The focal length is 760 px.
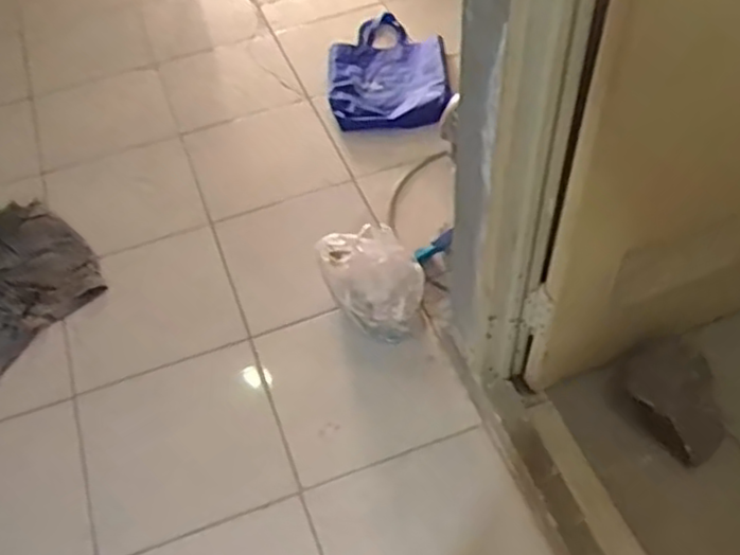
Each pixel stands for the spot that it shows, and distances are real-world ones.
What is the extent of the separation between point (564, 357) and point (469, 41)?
73.4 centimetres

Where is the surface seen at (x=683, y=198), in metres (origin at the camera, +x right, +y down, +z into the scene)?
(0.550, -0.139, 1.331)

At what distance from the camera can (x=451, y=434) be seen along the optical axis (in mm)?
1604

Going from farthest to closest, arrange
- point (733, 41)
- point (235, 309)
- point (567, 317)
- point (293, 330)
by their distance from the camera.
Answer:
point (235, 309)
point (293, 330)
point (567, 317)
point (733, 41)

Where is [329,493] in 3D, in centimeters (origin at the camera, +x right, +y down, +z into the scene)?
(-8.3, 44.0, 154.6)

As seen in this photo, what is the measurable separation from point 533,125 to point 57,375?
127.9cm

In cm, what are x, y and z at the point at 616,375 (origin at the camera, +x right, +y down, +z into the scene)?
(52.1, 20.7, 160.2)

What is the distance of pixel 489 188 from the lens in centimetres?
123.3

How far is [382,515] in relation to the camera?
1515 millimetres

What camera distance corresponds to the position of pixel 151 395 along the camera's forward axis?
1738mm

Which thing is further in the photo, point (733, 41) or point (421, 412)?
point (421, 412)

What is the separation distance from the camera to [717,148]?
4.135ft

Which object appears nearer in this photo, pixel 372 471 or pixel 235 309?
pixel 372 471

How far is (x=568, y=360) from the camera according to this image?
1.604 meters

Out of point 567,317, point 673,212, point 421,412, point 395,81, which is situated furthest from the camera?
point 395,81

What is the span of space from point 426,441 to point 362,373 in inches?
8.97

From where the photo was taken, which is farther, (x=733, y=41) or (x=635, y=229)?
(x=635, y=229)

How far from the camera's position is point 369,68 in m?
2.529

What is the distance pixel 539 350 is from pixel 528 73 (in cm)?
72.2

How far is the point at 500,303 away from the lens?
1441 mm

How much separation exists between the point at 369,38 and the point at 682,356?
163.7cm

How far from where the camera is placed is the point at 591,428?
1.587 meters

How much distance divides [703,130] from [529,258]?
34.7 centimetres
